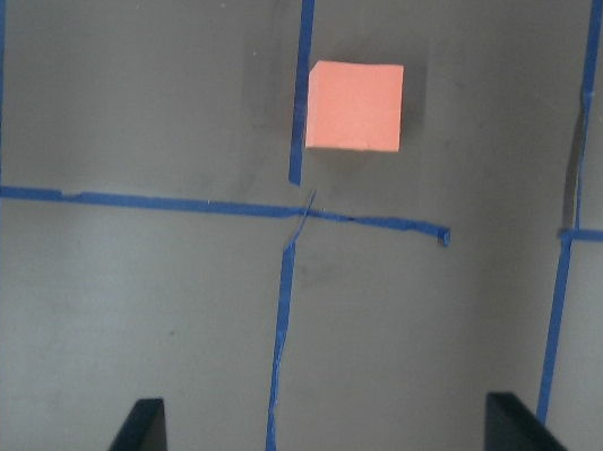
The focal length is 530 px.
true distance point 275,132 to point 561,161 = 0.242 m.
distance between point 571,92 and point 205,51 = 0.304 m.
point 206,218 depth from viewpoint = 0.434 m.
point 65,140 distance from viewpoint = 0.418 m.
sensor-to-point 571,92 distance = 0.442 m.
